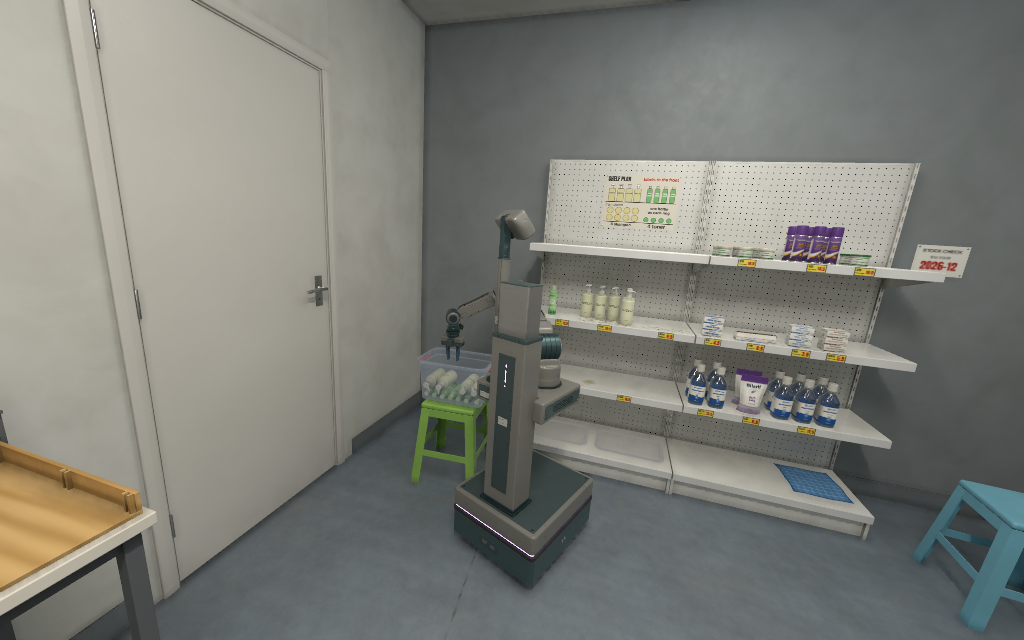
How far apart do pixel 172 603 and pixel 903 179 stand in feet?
11.703

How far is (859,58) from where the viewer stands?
1827 mm

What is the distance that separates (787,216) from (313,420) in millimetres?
2703

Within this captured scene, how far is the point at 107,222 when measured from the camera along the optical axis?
105.2cm

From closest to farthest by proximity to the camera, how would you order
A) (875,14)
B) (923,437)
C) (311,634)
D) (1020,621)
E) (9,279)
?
(9,279), (311,634), (1020,621), (875,14), (923,437)

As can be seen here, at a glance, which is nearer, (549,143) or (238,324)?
(238,324)

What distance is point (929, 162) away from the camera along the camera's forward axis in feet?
5.991

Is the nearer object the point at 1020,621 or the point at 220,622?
the point at 220,622

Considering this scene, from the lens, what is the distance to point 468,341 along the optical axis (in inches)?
107.90

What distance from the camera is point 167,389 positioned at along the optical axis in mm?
1263

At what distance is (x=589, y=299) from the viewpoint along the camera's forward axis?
2139 millimetres

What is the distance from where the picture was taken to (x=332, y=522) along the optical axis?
171.5cm

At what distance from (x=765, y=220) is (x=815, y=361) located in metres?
0.836

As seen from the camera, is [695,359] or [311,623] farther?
[695,359]

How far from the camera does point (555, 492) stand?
5.381 feet

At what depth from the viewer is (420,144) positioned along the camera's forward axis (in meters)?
2.517

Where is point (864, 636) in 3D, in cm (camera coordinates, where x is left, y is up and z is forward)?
(-128.0, -115.0, 136.2)

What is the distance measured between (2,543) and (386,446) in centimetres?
180.1

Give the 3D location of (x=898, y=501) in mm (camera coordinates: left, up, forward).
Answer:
(-2199, -1033, 2133)

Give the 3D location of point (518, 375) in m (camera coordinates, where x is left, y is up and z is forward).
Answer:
(-0.024, -0.203, 1.374)

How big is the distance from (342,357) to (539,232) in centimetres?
140.5

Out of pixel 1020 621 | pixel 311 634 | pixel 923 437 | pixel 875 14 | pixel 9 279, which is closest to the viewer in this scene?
pixel 9 279

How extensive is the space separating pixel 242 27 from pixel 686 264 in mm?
2273
